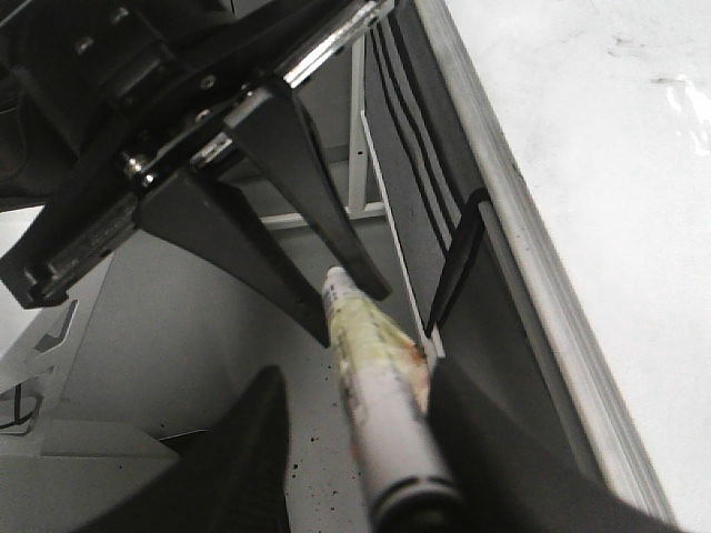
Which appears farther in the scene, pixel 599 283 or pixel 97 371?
pixel 97 371

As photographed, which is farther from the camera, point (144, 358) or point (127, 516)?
point (144, 358)

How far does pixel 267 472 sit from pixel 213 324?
116.2 cm

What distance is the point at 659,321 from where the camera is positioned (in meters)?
0.223

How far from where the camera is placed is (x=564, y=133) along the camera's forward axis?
0.904 ft

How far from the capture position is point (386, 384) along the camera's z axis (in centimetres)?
10.7

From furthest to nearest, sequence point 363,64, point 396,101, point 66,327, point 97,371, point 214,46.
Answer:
1. point 97,371
2. point 363,64
3. point 396,101
4. point 66,327
5. point 214,46

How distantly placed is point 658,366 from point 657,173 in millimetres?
82

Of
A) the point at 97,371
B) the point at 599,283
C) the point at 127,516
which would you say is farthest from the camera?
the point at 97,371

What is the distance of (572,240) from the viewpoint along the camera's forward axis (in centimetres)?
26.0

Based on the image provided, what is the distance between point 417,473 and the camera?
84mm

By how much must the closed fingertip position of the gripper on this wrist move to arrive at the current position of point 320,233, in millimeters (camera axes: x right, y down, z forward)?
(-12, -38, 45)

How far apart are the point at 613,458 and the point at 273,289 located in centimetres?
15.7

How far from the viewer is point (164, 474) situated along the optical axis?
7.4cm

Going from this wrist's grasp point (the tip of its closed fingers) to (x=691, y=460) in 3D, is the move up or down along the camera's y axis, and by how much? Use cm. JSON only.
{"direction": "down", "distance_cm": 4.5}

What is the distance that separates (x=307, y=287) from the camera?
168 millimetres

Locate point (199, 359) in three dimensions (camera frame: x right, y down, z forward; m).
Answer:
(-0.344, 0.223, 1.168)

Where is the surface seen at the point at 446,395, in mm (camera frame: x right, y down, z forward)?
(16, 25, 98)

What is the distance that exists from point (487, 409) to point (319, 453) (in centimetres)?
105.0

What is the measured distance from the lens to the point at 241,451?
7.9 cm

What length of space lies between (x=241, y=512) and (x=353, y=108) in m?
0.916

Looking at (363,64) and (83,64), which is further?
(363,64)

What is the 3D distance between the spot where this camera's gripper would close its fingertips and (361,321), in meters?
0.024

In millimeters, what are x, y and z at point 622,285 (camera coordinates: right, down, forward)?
(114, 13, 238)

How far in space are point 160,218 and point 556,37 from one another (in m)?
0.236

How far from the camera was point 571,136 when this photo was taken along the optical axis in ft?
0.894

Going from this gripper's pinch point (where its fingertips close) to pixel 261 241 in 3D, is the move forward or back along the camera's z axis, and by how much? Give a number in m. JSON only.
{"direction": "forward", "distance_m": 0.045}
